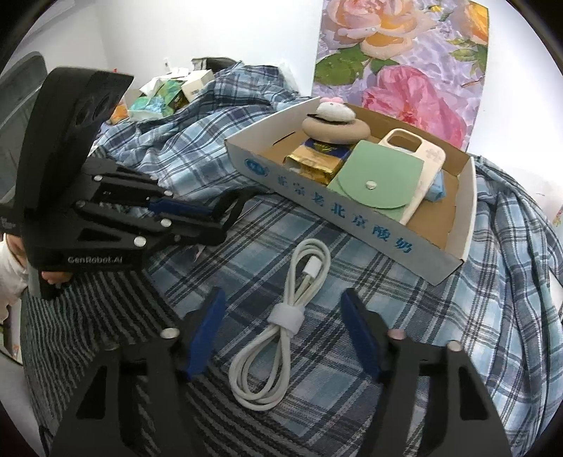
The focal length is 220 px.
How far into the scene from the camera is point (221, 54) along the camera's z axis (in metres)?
0.481

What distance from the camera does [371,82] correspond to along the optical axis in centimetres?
26.3

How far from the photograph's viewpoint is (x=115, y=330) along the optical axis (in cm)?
11.1

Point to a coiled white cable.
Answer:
(310, 266)

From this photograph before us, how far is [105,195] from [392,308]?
0.748ft

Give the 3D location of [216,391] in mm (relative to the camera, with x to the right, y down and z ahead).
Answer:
(-38, 92, 99)

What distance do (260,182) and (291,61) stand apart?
1.296ft

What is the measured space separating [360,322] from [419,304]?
7.8 cm

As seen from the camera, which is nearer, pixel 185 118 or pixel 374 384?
pixel 374 384

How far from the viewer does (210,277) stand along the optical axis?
15.7 cm

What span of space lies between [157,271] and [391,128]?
0.316 m

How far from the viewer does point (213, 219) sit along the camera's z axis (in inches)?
6.73

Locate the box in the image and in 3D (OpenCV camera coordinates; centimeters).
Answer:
[334,207], at (4.1, -2.0, 16.0)

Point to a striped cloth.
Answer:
(88, 316)

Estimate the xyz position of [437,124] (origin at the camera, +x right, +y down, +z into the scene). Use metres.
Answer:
(0.230, -0.161, 0.224)

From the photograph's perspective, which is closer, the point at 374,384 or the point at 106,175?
the point at 374,384

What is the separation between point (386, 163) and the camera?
173 millimetres

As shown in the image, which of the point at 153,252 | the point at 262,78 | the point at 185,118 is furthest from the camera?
the point at 262,78

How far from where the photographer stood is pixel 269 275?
15.5 cm

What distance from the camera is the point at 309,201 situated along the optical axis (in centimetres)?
17.8
